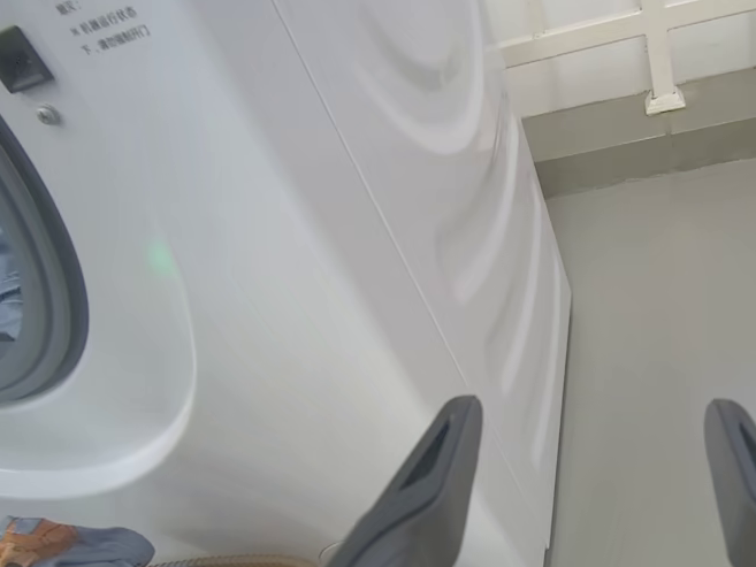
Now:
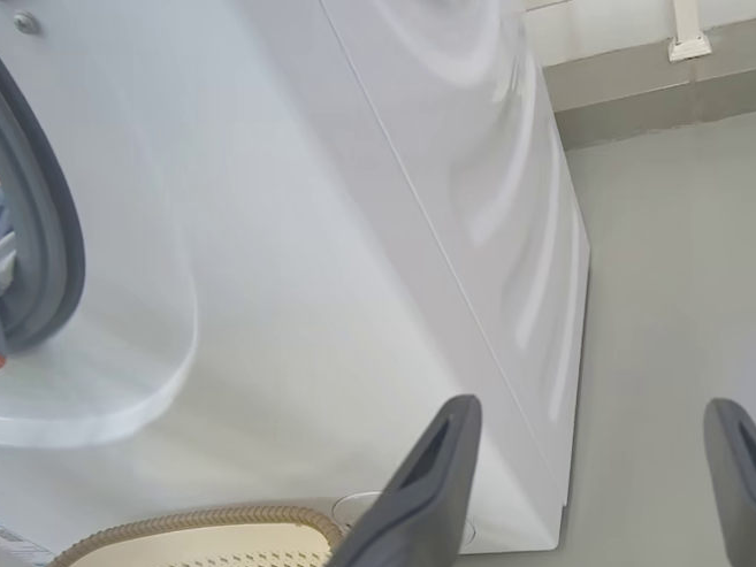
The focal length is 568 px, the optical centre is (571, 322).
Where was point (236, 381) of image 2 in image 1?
[230, 433]
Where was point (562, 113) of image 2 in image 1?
[542, 163]
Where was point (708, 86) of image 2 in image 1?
[683, 138]
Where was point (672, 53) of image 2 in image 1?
[648, 107]
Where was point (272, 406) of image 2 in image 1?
[263, 457]
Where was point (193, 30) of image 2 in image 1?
[205, 128]
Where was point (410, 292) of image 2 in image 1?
[396, 351]
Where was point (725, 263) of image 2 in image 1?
[701, 308]
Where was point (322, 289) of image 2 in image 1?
[315, 349]
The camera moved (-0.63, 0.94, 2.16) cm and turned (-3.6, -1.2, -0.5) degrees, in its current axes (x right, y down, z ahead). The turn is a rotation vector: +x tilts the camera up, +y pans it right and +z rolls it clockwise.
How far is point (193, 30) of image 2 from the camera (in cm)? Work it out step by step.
Same point in image 1: (205, 128)
Lens distortion: too large to triangulate
Depth ≈ 17.2 cm
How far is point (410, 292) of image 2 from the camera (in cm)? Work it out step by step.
Same point in image 1: (396, 351)
Lens distortion: small
Without the rotation = (396, 351) rotated by (3.6, 1.2, 0.5) degrees = (409, 314)
Disparity in y = 314 - 292 = 22 px
Pixels from centre = 314 - 322 = -8 px
Depth = (focal length × move down - pixels from centre × move ahead) / disparity = (568 × 0.94 - (-8) × 2.16) / 22 = (533.92 - (-17.28)) / 22 = 551.2 / 22 = 25.1 cm
